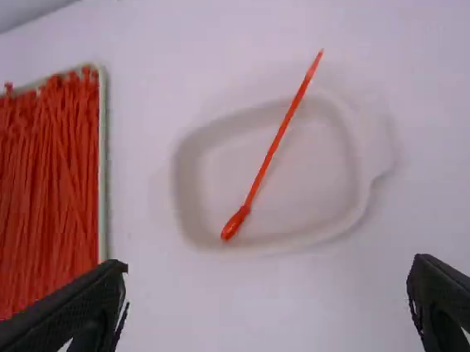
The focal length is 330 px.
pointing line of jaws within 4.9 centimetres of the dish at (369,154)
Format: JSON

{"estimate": false}

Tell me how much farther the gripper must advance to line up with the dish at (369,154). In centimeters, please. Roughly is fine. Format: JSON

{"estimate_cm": 19}

